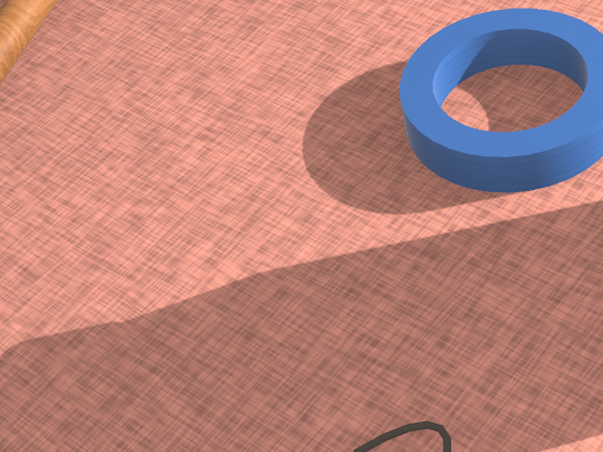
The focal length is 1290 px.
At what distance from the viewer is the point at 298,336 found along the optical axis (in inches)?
22.71

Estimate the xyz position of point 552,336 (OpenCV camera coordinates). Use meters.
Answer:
(0.108, 0.048, 0.550)

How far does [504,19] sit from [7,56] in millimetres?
279

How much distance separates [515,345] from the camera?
551mm

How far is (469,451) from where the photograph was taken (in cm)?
52.0

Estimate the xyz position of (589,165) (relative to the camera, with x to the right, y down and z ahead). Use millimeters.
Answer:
(138, -29, 612)

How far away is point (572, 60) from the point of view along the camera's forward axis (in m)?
0.645

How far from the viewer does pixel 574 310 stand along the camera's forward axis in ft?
1.827

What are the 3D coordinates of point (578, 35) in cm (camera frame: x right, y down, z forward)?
(13.9, -9.6, 64.2)

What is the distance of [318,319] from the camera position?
0.582 m

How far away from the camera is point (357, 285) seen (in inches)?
23.25

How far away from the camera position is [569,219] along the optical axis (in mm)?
593

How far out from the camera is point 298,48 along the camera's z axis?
71.5 centimetres
